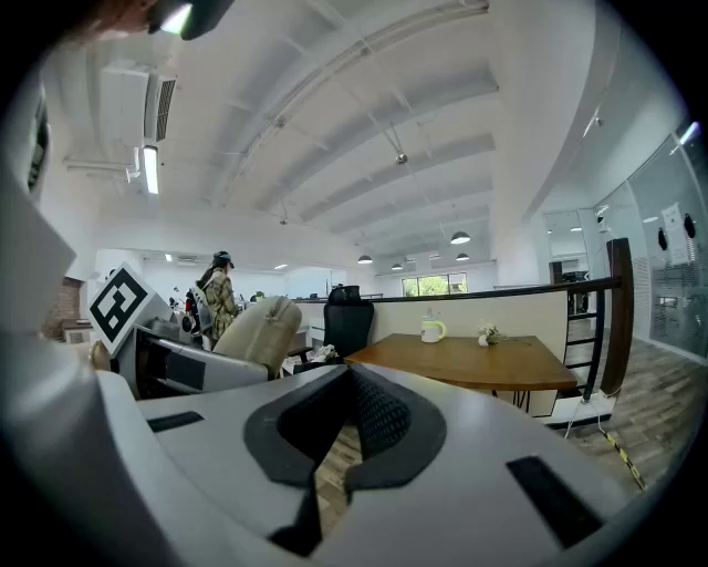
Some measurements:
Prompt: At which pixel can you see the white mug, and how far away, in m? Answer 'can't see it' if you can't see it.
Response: (431,331), 1.0 meters

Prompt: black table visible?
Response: no

